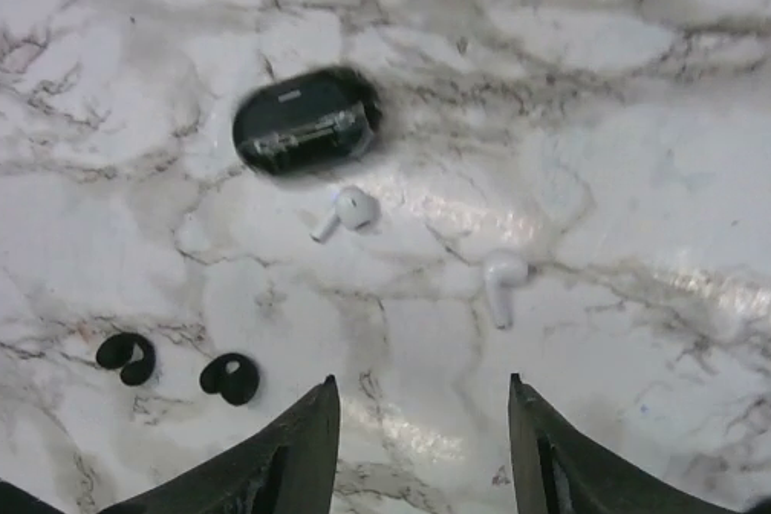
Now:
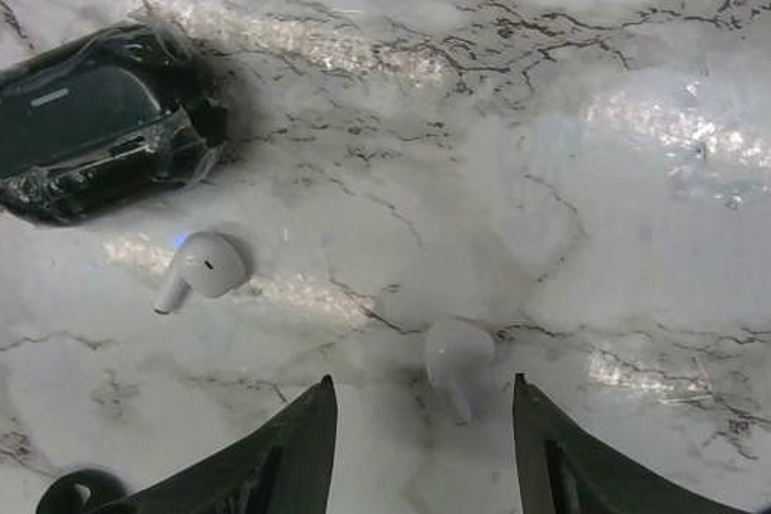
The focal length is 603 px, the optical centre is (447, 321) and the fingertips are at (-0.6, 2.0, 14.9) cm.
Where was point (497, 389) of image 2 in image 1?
[529, 307]
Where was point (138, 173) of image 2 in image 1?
[327, 140]
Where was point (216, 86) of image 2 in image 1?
[379, 100]
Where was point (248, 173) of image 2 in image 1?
[385, 157]
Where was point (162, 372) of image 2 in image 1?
[305, 285]
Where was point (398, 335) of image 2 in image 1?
[465, 266]
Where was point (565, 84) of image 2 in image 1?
[585, 111]
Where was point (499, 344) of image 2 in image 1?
[532, 275]
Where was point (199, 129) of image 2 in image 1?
[367, 116]
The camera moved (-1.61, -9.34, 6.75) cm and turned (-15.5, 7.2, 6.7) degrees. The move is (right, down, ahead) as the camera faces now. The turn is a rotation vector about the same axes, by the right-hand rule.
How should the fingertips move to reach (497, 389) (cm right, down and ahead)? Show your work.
Match in image 1: (529, 307)
Lens distortion: small
Without the rotation = (529, 307) rotated by (15.5, -7.2, -6.7) degrees = (442, 134)
Shift in y = 134 − 389 = -255 px
Pixels from centre = 134 − 321 = -187 px
Depth = (focal length × move down − pixels from centre × move ahead) / shift = (603 × (-9.34) − (-187) × 6.75) / (-255) = (-5632.02 − (-1262.25)) / (-255) = -4369.77 / (-255) = 17.1 cm
Right of the camera = (x − centre x) × depth / focal length = (497 − 447) × 17.1 / 603 = 1.4 cm
Down from the camera = (y − centre y) × depth / focal length = (389 − 321) × 17.1 / 603 = 1.9 cm
Offset = (right, down, depth) − fingertips = (1.4, 1.9, 17.1) − (-0.6, 2.0, 14.9) = (2.0, -0.1, 2.2) cm
Would the fingertips close on that exact spot? maybe
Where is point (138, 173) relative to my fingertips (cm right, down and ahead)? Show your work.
Match in image 1: (327, 140)
Lens distortion: small
Without the rotation = (327, 140) rotated by (15.5, -7.2, -6.7) degrees = (189, -47)
Shift in y = -47 − 173 = -220 px
Pixels from centre = -47 − 321 = -368 px
Depth = (focal length × move down − pixels from centre × move ahead) / shift = (603 × (-9.34) − (-368) × 6.75) / (-220) = (-5632.02 − (-2484)) / (-220) = -3148.02 / (-220) = 14.3 cm
Right of the camera = (x − centre x) × depth / focal length = (138 − 447) × 14.3 / 603 = -7.3 cm
Down from the camera = (y − centre y) × depth / focal length = (173 − 321) × 14.3 / 603 = -3.5 cm
Offset = (right, down, depth) − fingertips = (-7.3, -3.5, 14.3) − (-0.6, 2.0, 14.9) = (-6.7, -5.5, -0.6) cm
Would the fingertips close on that exact spot? no
